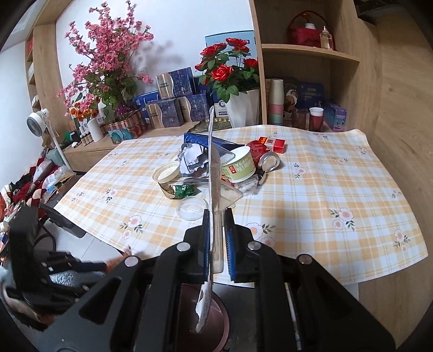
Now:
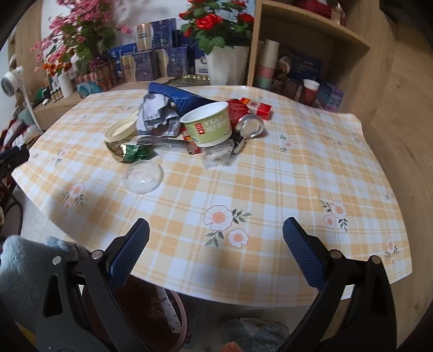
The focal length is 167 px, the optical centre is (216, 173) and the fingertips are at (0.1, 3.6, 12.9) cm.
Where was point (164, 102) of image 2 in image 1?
[201, 150]
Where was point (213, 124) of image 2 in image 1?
[241, 165]
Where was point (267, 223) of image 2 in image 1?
[287, 231]
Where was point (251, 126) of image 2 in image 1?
[270, 162]
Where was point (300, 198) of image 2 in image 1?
[312, 210]
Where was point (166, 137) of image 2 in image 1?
[205, 178]
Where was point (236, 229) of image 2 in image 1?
[266, 237]
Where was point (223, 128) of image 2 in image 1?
[249, 167]
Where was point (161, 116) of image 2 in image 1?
[199, 161]
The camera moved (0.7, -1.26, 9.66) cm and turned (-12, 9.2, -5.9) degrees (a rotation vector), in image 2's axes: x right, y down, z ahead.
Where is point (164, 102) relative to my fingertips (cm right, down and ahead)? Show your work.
Match in image 1: (201, 150)
Lens distortion: too large to triangulate
Estimated depth ~ 29.1 cm
Right of the camera ~ -10.1 cm
Down from the camera ~ -13.7 cm
Offset = (right, down, depth) - fingertips = (-10.1, -13.7, 29.1) - (0.1, 3.6, 12.9) = (-10.2, -17.3, 16.2) cm
Between the fingers? no
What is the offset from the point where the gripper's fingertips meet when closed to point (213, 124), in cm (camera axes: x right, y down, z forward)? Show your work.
Match in image 1: (241, 165)
Lens distortion: small
With the camera's turn undone = (241, 165) rotated by (12, -9.2, 5.9) degrees = (217, 131)
Parallax in y = 131 - 124 = 7 px, too small to triangulate
Estimated depth ~ 24.9 cm
Right of the camera ~ -0.6 cm
Down from the camera ~ -7.6 cm
Offset = (right, down, depth) - fingertips = (-0.6, -7.6, 24.9) - (0.1, 3.6, 12.9) = (-0.7, -11.2, 12.0) cm
Between the fingers? no
